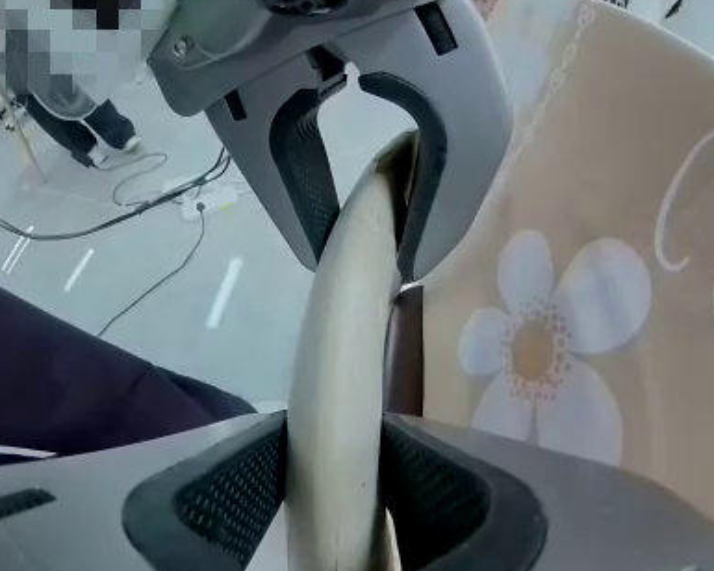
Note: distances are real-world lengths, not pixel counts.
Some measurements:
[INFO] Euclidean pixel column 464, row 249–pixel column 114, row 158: 70.2 inches
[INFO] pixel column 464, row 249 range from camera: 11.4 inches
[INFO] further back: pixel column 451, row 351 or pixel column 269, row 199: pixel column 451, row 351
